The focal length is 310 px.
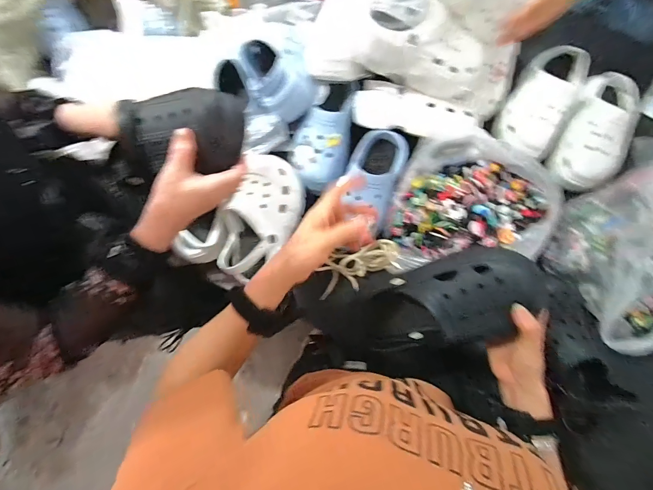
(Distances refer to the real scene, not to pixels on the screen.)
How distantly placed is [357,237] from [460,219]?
0.281 metres

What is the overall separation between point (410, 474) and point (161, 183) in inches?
14.75

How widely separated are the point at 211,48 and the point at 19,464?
1777 mm

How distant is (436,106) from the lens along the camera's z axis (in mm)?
582

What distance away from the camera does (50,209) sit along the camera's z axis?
427 mm

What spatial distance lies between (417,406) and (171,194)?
34.8cm

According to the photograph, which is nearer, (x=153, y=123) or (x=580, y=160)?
(x=153, y=123)

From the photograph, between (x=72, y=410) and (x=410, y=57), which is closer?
(x=410, y=57)

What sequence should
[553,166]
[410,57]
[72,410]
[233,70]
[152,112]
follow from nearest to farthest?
[152,112]
[410,57]
[233,70]
[553,166]
[72,410]

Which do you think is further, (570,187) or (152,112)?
(570,187)

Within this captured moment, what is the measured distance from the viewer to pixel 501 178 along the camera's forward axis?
61.0 centimetres

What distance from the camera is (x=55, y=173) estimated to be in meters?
0.432

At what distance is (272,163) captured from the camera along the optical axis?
0.568 m

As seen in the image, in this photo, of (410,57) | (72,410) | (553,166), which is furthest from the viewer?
(72,410)

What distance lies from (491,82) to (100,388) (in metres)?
1.811

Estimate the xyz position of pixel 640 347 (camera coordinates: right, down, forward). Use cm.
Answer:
(54.9, 17.9, 53.3)

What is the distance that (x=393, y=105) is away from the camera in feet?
1.992

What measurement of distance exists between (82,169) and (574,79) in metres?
0.947

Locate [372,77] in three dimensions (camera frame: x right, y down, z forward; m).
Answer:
(0.089, -0.322, 0.588)

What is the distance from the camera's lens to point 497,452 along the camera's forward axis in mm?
217

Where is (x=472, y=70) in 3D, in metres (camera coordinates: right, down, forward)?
(0.274, -0.327, 0.571)

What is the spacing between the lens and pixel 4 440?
4.176ft

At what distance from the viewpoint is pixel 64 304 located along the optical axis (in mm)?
375
